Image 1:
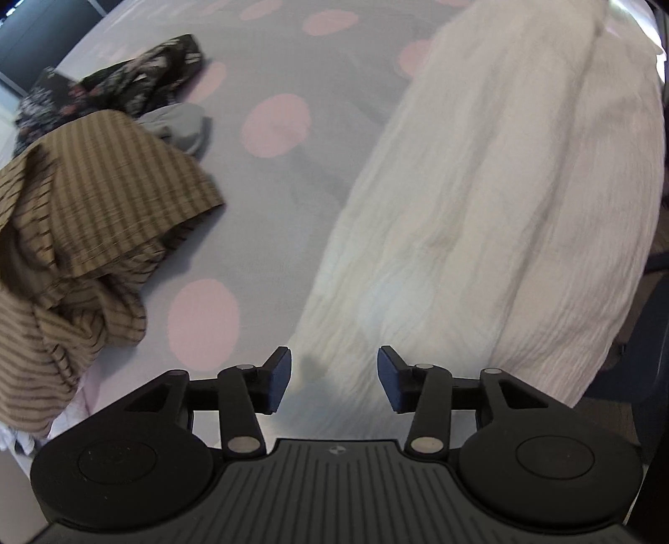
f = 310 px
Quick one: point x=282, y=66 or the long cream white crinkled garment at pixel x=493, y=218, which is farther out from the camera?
point x=282, y=66
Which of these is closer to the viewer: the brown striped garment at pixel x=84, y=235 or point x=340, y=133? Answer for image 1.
the brown striped garment at pixel x=84, y=235
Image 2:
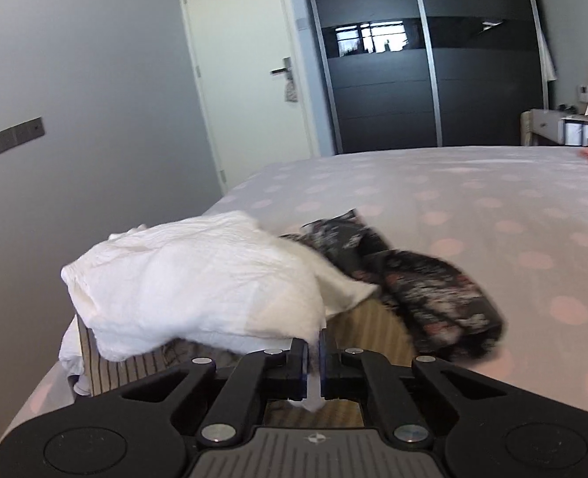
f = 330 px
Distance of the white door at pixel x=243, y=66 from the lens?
226.8 cm
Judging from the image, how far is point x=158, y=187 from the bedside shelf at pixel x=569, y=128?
247.8 cm
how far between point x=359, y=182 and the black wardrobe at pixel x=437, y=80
155.9 cm
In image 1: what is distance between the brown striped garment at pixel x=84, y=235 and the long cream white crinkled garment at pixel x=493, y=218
30.4 cm
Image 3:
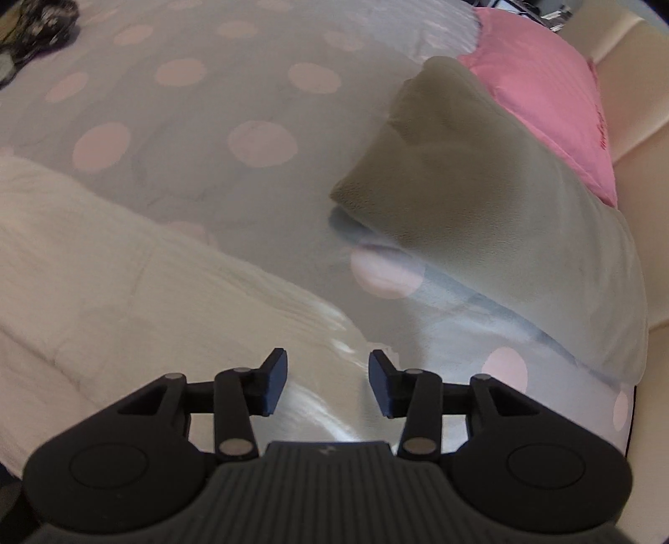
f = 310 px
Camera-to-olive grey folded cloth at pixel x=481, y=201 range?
25.1 cm
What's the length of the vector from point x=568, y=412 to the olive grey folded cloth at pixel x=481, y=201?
29.3 cm
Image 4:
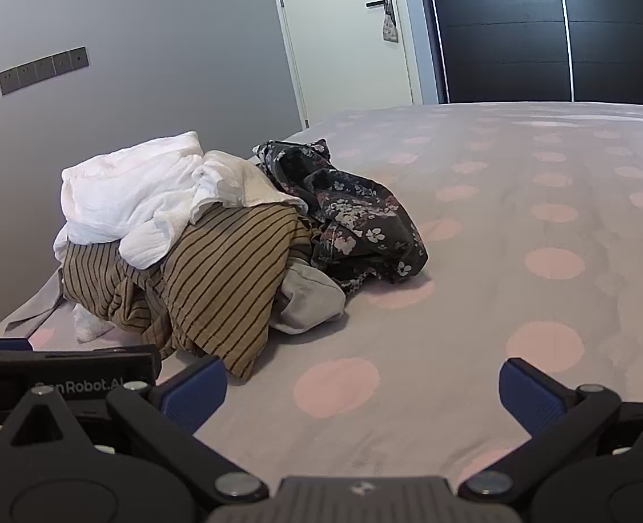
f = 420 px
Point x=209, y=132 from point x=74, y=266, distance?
184.5 cm
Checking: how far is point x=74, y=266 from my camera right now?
51.4 cm
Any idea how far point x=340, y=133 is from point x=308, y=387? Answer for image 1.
20.6 cm
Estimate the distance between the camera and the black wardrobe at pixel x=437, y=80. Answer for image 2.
199.2 cm
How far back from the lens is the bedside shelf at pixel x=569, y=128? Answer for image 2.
121.2 cm
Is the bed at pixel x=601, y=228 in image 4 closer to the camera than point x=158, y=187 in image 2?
yes
